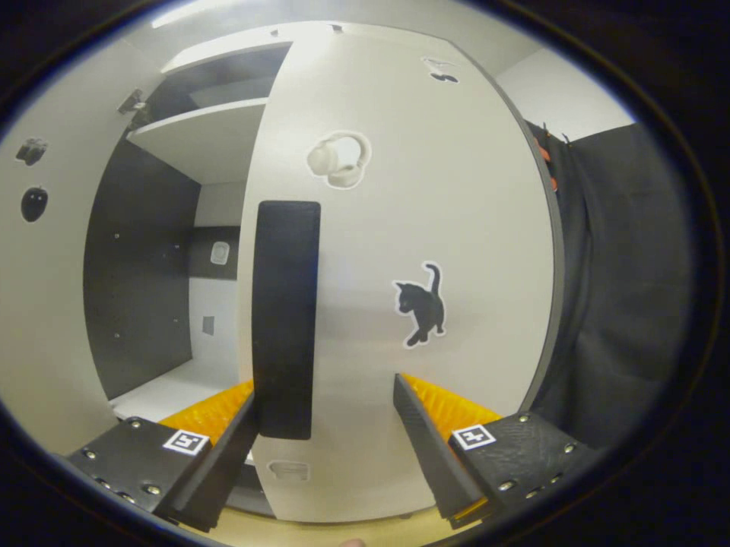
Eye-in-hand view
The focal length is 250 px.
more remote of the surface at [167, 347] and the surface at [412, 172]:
The surface at [167, 347].
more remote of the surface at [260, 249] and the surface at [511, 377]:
The surface at [511, 377].
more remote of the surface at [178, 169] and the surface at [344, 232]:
The surface at [178, 169].
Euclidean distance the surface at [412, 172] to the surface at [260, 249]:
5in.
